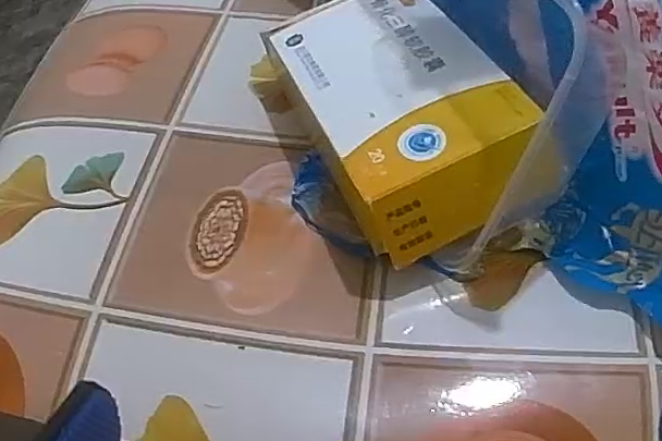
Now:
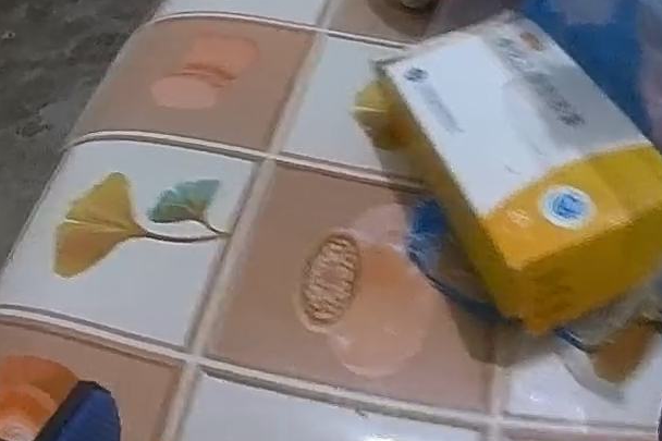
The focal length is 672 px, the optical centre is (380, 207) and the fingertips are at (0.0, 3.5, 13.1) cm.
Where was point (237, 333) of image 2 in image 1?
[134, 284]
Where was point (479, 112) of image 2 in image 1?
[348, 67]
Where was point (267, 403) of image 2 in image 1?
[159, 343]
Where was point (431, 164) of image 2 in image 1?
[308, 120]
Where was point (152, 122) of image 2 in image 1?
[69, 108]
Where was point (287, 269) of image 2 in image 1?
[181, 225]
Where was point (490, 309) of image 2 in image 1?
[365, 248]
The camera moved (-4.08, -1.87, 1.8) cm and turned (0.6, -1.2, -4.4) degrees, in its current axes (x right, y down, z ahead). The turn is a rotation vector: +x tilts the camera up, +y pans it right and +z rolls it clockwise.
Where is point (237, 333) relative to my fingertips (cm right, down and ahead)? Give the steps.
Match in image 1: (134, 284)
Lens distortion: too large to triangulate
Depth by eye ≈ 22.3 cm
Right of the camera ≈ -4.9 cm
Down from the camera ≈ 4.3 cm
From the fingertips = (right, down, depth) - fingertips = (-4.9, 4.3, 22.3) - (0.0, 3.5, 13.1) = (-4.9, 0.8, 9.2) cm
Between the fingers? no
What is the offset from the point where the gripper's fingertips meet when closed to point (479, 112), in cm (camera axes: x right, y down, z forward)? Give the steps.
Match in image 1: (348, 67)
Lens distortion: small
Without the rotation = (348, 67) rotated by (-0.6, 1.2, 4.4) degrees = (373, 73)
Shift in x = 373 - 479 = -106 px
Pixels from centre = 373 - 380 = -7 px
Depth = (focal length · move right - pixels from centre · move ahead) / shift = (672 · (-4.08) - (-7) · 1.8) / (-106) = (-2741.76 - (-12.6)) / (-106) = -2729.16 / (-106) = 25.7 cm
Right of the camera = (x - centre x) · depth / focal length = (479 - 380) · 25.7 / 672 = 3.8 cm
Down from the camera = (y - centre y) · depth / focal length = (112 - 207) · 25.7 / 672 = -3.6 cm
From the fingertips = (right, down, depth) - fingertips = (3.8, -3.6, 25.7) - (0.0, 3.5, 13.1) = (3.8, -7.1, 12.6) cm
Between the fingers? no
